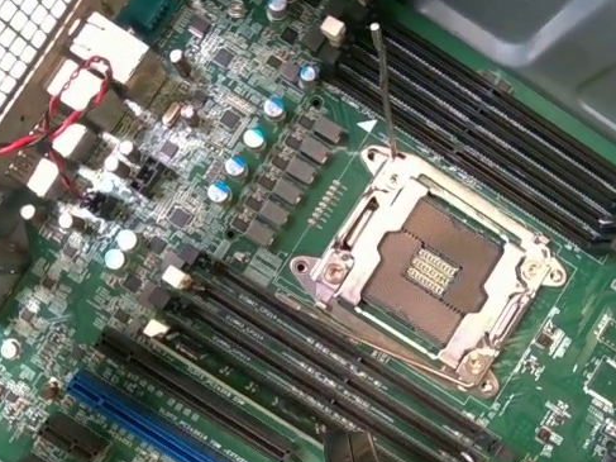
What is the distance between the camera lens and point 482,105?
8.33 inches

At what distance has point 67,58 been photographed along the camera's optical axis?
185 mm

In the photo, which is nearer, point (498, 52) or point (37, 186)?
point (37, 186)

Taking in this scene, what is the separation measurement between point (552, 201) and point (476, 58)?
7.0 centimetres

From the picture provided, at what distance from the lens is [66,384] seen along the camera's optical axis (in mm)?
203

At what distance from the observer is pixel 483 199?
0.215 meters

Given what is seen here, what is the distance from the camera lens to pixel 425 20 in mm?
220

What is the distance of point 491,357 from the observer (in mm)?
205

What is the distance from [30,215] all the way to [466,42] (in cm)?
19.5

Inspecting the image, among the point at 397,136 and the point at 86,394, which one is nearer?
the point at 86,394

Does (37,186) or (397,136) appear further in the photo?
(397,136)

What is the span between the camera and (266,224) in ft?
0.688

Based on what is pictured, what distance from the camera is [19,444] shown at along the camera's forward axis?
0.657 ft

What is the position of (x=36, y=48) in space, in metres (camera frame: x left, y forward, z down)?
(0.093, 0.173, -0.062)

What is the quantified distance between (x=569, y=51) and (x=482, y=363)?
127mm

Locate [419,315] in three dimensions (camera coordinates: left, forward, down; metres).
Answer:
(-0.047, 0.207, 0.036)

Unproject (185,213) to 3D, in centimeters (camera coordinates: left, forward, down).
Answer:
(5.1, 21.0, -0.7)

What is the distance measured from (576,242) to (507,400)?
0.074m

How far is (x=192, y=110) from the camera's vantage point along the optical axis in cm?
20.2

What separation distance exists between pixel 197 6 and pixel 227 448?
18.8 centimetres
